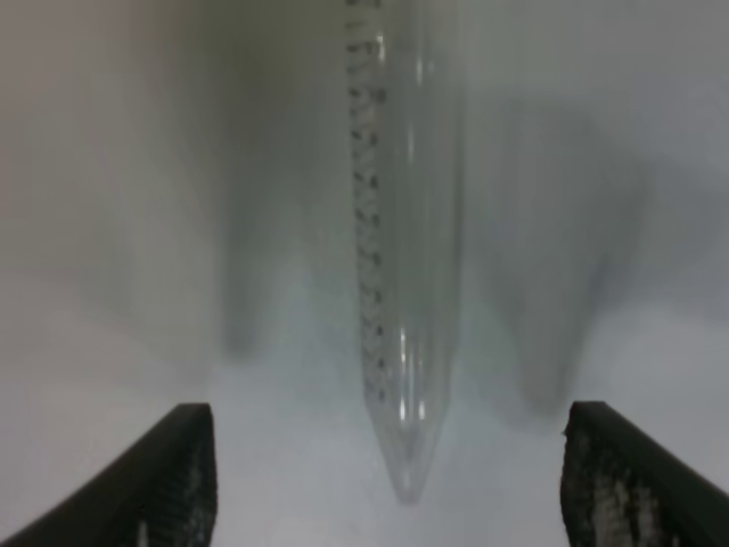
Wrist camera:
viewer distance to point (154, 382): 145 mm
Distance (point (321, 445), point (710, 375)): 80 mm
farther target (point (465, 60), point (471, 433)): point (471, 433)
